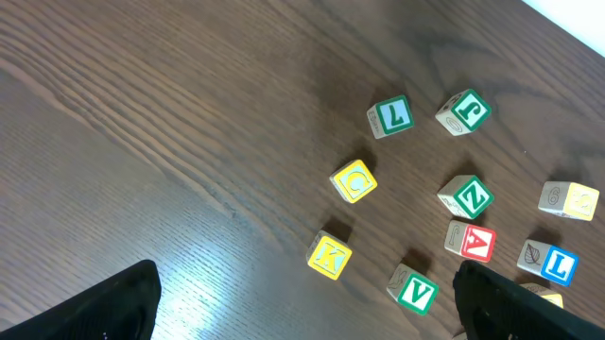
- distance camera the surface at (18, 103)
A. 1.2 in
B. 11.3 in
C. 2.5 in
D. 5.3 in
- B. 11.3 in
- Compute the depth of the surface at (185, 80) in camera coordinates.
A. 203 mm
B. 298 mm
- B. 298 mm
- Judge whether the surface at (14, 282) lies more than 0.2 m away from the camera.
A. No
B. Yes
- B. Yes
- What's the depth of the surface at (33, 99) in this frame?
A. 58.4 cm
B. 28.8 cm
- B. 28.8 cm
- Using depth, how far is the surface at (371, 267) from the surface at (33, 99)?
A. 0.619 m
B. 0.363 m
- B. 0.363 m
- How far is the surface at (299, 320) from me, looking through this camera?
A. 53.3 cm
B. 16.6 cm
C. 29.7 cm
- C. 29.7 cm
